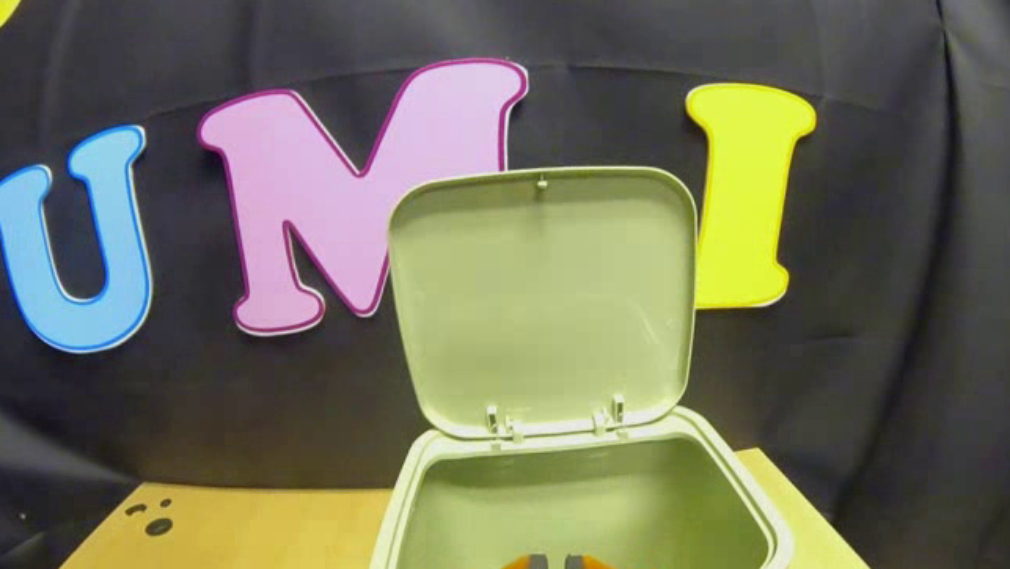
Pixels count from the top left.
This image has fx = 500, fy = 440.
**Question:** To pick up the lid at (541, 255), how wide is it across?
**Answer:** 0.191 m

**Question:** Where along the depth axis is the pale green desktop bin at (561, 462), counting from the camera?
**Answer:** 0.367 m

